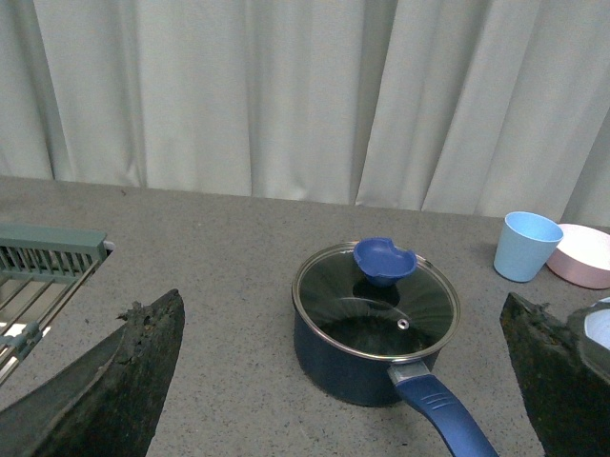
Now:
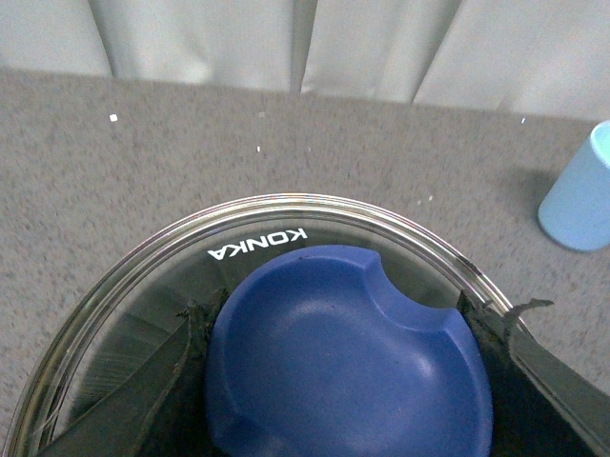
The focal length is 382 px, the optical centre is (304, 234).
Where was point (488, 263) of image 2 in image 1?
[463, 285]
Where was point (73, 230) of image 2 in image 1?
[247, 261]
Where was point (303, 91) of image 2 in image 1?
[356, 204]
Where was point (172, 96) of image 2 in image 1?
[285, 206]
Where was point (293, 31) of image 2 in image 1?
[352, 173]
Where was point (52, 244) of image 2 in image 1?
[239, 266]
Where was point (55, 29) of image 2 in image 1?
[231, 174]
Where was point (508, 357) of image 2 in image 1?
on the gripper
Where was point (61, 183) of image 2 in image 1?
[237, 242]
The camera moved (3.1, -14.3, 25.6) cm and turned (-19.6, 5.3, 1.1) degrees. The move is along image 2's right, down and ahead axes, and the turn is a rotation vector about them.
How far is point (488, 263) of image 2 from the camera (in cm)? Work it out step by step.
Same point in image 1: (463, 285)
Lens distortion: small
With the camera's turn undone = (463, 285) rotated by (19.6, -5.3, -1.1) degrees = (424, 151)
Parallax in y = 151 - 263 = -112 px
Pixels from centre = 151 - 234 = -83 px
Depth = (focal length * move down - pixels from centre * move ahead) / parallax = (382 * (-14.3) - (-83) * 25.6) / (-112) = (-5462.6 - (-2124.8)) / (-112) = -3337.8 / (-112) = 29.8 cm
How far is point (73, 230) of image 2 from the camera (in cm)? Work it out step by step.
Same point in image 1: (247, 261)
Lens distortion: small
With the camera's turn undone = (247, 261) rotated by (19.6, -5.3, -1.1) degrees = (206, 128)
Parallax in x = 206 - 73 = 133 px
Pixels from centre = 206 - 304 = -98 px
Depth = (focal length * move right - pixels from centre * move ahead) / parallax = (382 * 3.1 - (-98) * 25.6) / 133 = (1184.2 - (-2508.8)) / 133 = 3693 / 133 = 27.8 cm
